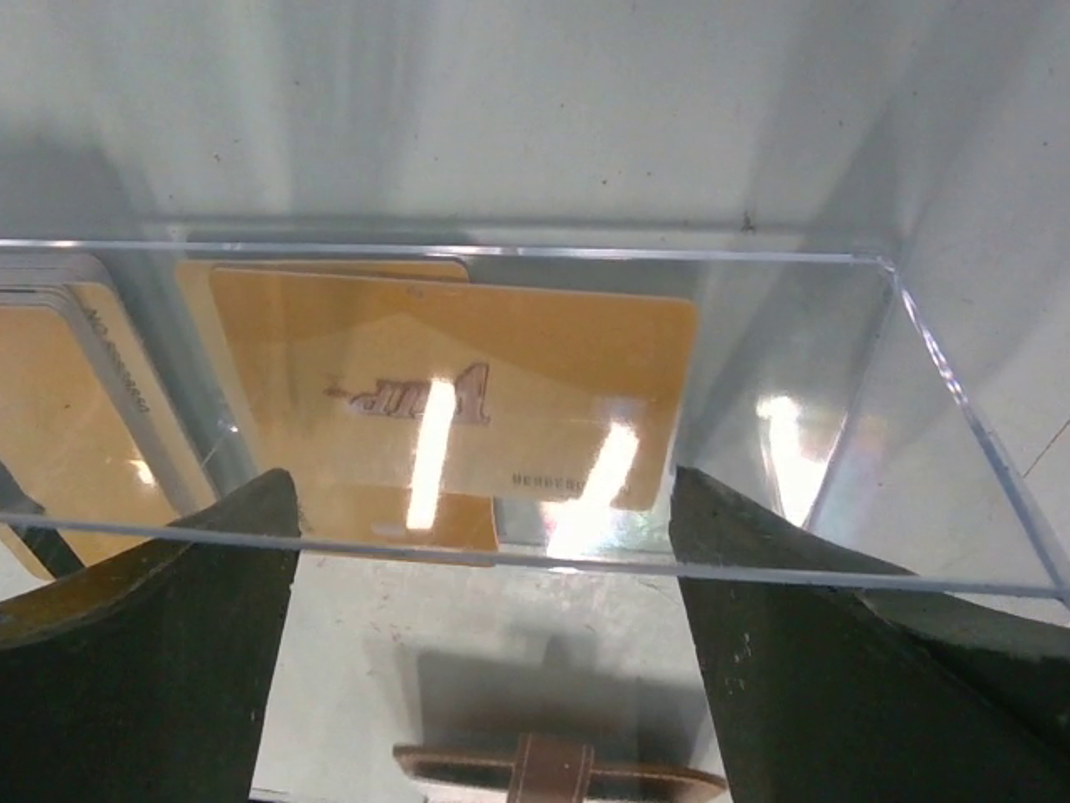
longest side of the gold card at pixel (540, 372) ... 0.087 m
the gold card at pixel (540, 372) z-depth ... 0.136 m
